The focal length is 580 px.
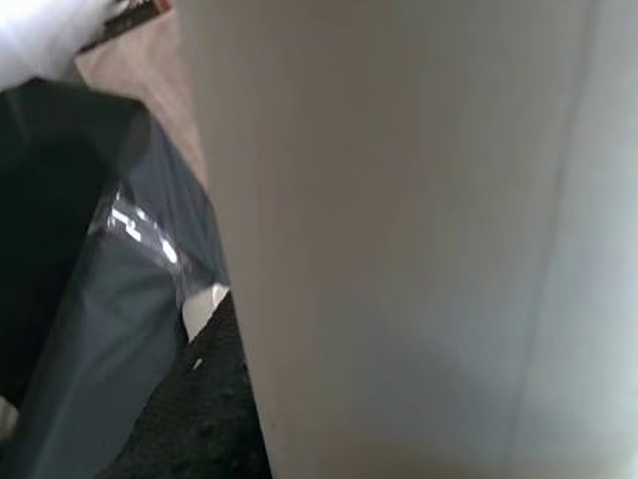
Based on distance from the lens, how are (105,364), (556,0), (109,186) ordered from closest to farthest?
(556,0) < (105,364) < (109,186)

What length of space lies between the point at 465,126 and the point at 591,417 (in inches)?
1.27

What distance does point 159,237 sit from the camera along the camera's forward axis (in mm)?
507

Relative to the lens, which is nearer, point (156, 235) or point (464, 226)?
point (464, 226)

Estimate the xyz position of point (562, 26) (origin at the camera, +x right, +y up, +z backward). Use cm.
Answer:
(1.7, 1.5, -3.9)

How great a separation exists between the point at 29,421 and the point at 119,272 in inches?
5.32

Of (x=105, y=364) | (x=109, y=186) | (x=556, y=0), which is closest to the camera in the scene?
(x=556, y=0)

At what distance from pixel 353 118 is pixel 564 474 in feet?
0.13

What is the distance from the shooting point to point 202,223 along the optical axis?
603 mm

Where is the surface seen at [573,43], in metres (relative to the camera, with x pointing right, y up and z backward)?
(0.018, 0.014, -0.039)

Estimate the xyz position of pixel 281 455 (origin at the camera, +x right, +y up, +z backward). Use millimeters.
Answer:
(-4, -22, -59)

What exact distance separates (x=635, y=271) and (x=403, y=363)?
0.02 m

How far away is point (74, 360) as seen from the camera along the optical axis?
349 millimetres

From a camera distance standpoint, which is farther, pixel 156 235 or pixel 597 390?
pixel 156 235

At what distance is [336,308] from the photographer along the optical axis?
5.5 centimetres

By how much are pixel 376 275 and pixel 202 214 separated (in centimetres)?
57.5

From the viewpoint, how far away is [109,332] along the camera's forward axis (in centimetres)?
38.7

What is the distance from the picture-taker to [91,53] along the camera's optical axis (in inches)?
43.97

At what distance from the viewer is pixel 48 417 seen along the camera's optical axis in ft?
1.03

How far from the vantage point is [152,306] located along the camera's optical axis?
451mm

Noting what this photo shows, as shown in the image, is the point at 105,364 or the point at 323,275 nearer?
the point at 323,275

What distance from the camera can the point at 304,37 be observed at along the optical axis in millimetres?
44
